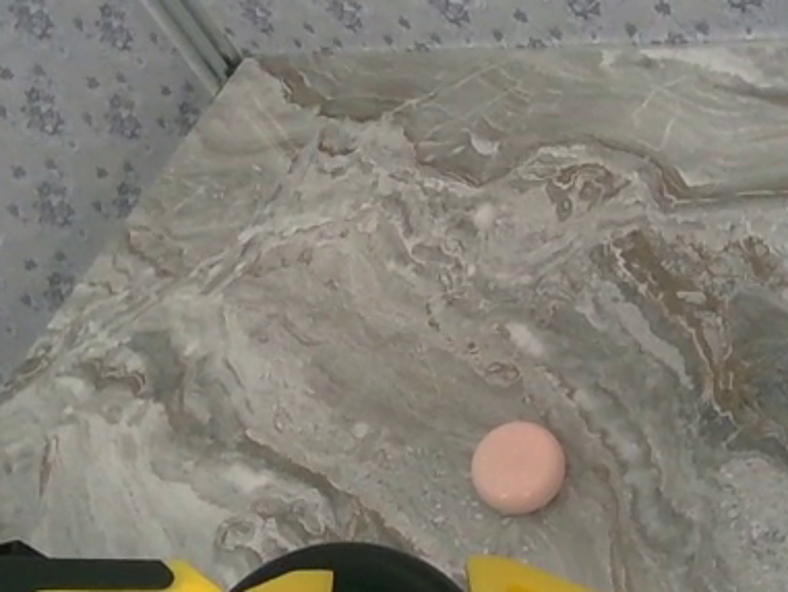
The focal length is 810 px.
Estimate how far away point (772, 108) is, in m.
0.51
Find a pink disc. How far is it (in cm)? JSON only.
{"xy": [518, 466], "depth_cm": 41.7}
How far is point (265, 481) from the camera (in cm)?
50.5
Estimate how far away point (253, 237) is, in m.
0.66
